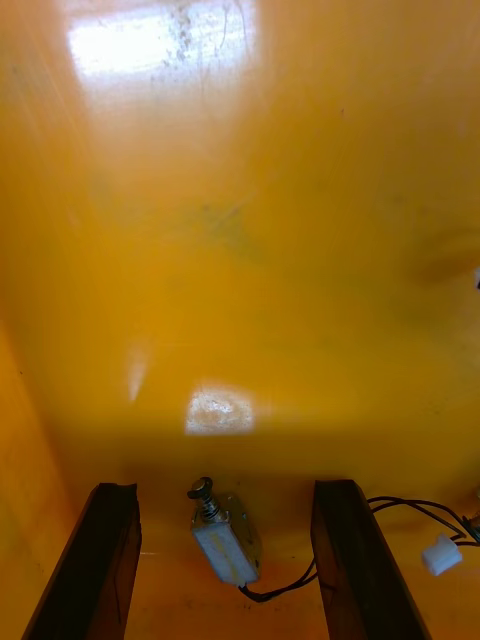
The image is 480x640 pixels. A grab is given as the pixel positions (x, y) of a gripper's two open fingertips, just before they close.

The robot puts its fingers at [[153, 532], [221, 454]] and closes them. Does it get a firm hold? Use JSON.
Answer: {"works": false, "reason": "slips"}

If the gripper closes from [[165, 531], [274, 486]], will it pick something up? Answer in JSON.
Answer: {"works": true}

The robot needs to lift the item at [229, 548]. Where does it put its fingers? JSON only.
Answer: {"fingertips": [[172, 529], [285, 506]]}

